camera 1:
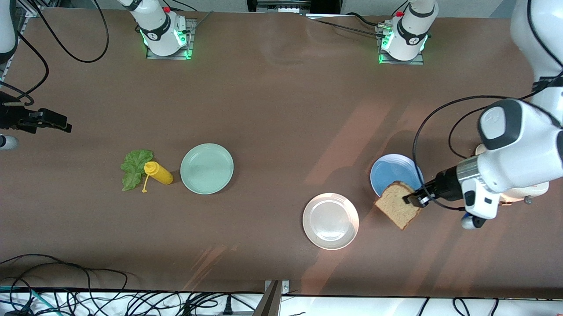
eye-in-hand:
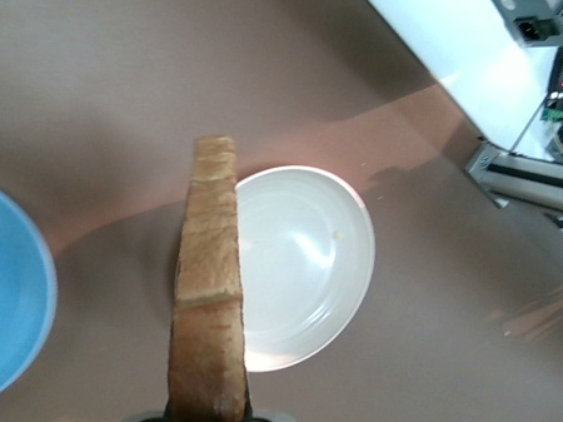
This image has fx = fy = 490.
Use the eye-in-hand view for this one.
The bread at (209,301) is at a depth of 13 centimetres.
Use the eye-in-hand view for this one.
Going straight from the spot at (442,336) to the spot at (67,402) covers 44 centimetres.
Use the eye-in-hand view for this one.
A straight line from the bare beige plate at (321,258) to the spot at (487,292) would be 27 centimetres long.
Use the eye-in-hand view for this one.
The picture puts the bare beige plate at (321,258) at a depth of 49 centimetres.
